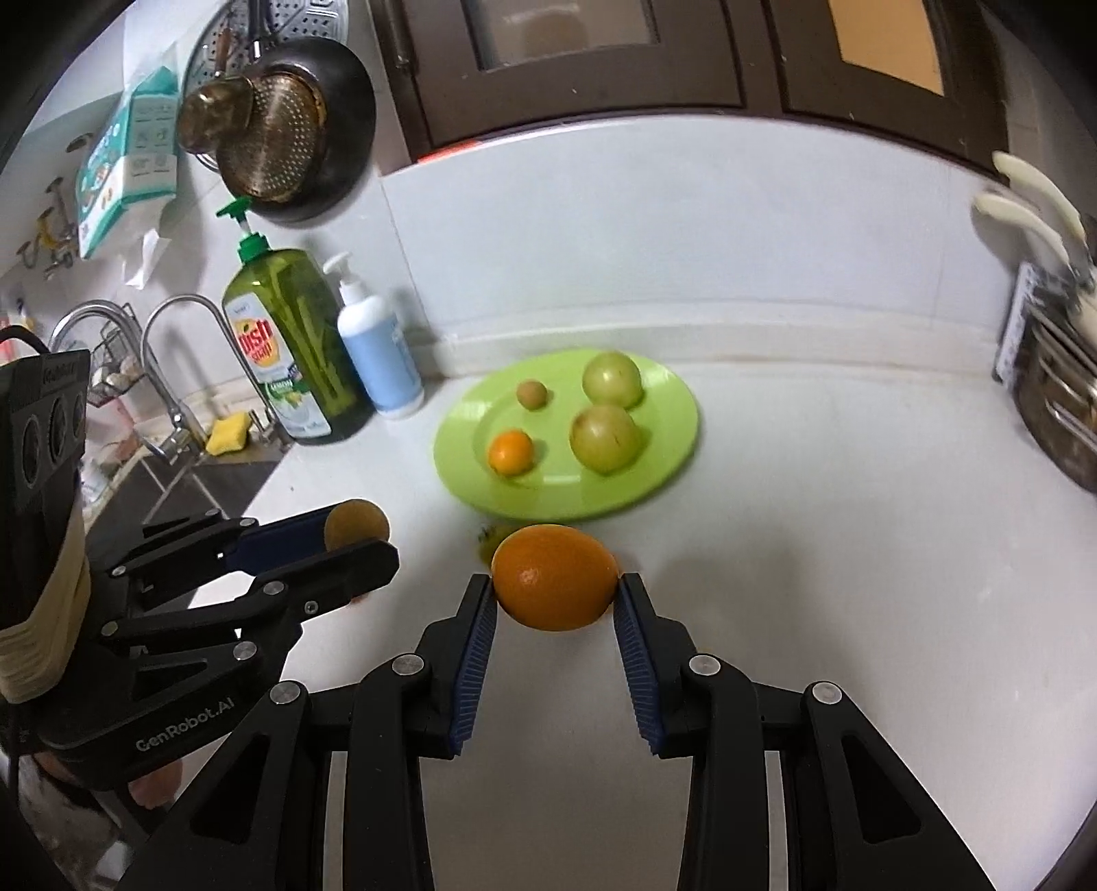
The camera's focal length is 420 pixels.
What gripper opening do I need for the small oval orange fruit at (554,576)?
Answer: Around 1.4 inches across.
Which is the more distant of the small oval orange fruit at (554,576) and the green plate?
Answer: Farther: the green plate
